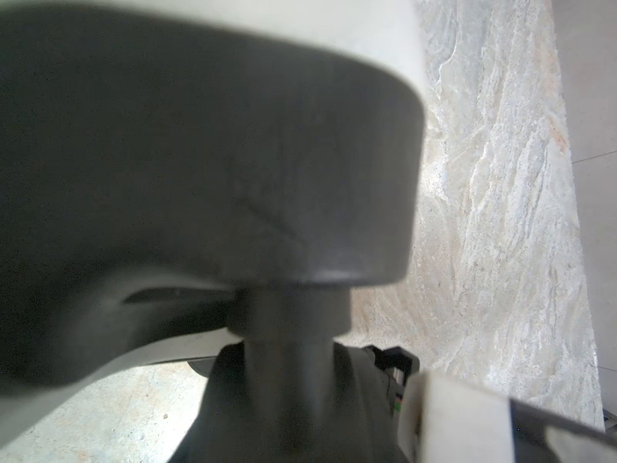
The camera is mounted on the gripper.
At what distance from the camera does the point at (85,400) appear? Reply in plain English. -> The point at (85,400) is at a depth of 7.6 in.
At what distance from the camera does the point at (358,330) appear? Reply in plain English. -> The point at (358,330) is at a depth of 11.6 in.
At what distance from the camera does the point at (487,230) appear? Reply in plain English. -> The point at (487,230) is at a depth of 15.0 in.
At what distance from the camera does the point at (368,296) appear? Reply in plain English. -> The point at (368,296) is at a depth of 11.9 in.
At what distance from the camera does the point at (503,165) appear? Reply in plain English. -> The point at (503,165) is at a depth of 15.7 in.
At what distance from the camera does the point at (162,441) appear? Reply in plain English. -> The point at (162,441) is at a depth of 8.4 in.
